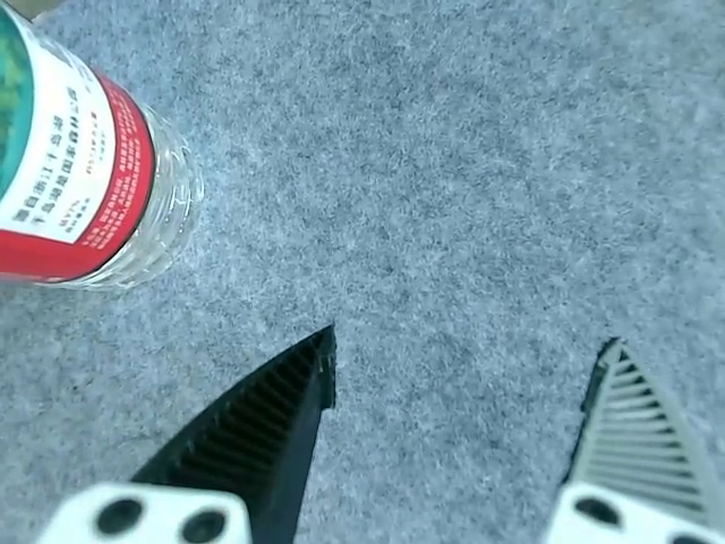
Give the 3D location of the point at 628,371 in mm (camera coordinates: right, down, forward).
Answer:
(55, 20, 105)

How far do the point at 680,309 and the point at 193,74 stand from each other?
0.17m

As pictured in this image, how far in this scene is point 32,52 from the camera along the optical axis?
0.11m

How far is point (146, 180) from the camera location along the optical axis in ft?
0.46

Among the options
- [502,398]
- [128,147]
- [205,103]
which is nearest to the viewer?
[128,147]

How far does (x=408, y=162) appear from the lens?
165 mm

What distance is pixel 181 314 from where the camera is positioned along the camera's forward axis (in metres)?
0.17

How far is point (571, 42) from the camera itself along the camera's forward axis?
0.528 feet

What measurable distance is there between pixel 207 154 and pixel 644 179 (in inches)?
5.48

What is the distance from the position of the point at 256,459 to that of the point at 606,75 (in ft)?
0.49

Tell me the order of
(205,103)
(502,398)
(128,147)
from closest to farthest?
(128,147) → (502,398) → (205,103)

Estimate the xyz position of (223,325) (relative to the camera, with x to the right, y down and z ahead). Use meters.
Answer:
(-0.045, 0.017, 0.169)

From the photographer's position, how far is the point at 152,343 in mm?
171

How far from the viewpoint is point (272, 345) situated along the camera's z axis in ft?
0.54

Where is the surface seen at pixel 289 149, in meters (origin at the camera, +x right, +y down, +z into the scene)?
(-0.024, -0.042, 0.171)

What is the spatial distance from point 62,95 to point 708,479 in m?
0.14

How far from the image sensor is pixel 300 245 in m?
0.17

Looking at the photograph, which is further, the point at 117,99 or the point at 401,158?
the point at 401,158

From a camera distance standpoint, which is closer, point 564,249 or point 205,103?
point 564,249

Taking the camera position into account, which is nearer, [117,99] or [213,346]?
[117,99]

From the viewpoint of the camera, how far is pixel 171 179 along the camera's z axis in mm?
153

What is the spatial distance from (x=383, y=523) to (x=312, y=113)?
0.433 feet

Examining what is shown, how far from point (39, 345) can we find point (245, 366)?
7.4 cm
